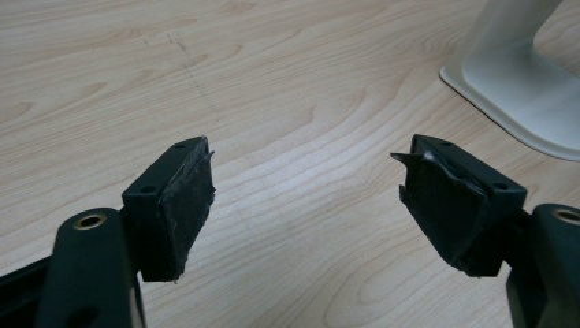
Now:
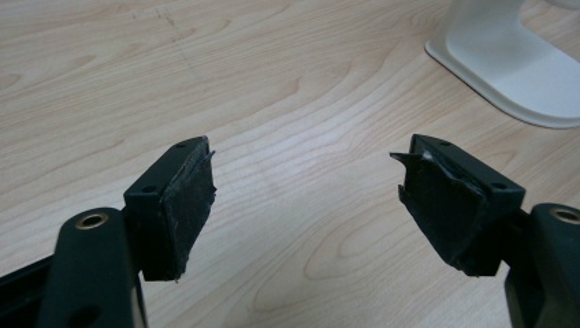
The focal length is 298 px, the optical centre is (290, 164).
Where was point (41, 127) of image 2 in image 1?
[51, 159]
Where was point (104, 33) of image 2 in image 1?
[116, 59]
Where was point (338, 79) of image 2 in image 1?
[353, 108]
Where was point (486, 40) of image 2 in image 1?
[502, 67]
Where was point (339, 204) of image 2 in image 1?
[358, 244]
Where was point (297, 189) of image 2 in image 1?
[314, 227]
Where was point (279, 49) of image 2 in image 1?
[292, 76]
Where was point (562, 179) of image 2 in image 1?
out of view
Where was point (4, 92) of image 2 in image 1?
[15, 121]
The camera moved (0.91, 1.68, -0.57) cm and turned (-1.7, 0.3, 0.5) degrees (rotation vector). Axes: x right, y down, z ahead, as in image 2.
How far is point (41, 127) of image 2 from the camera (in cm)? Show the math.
Same point in image 1: (51, 159)
Lens distortion: small
With the camera's turn undone = (51, 159) rotated by (1.7, -0.3, -0.5) degrees = (48, 152)
Parallax in y = 152 - 127 = 25 px
Pixels from centre = 152 - 164 = -12 px
Depth = (focal length · move down - pixels from centre · move ahead) / parallax = (298 · 1.68 - (-12) · (-0.57)) / 25 = (500.64 - 6.84) / 25 = 493.8 / 25 = 19.8 cm
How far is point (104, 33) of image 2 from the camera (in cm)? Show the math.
Same point in image 1: (116, 59)
Lens distortion: small
With the camera's turn undone = (116, 59) rotated by (1.7, -0.3, -0.5) degrees = (111, 50)
Parallax in y = 50 - 33 = 17 px
Pixels from centre = 50 - 164 = -114 px
Depth = (focal length · move down - pixels from centre · move ahead) / parallax = (298 · 1.68 - (-114) · (-0.57)) / 17 = (500.64 - 64.98) / 17 = 435.66 / 17 = 25.6 cm
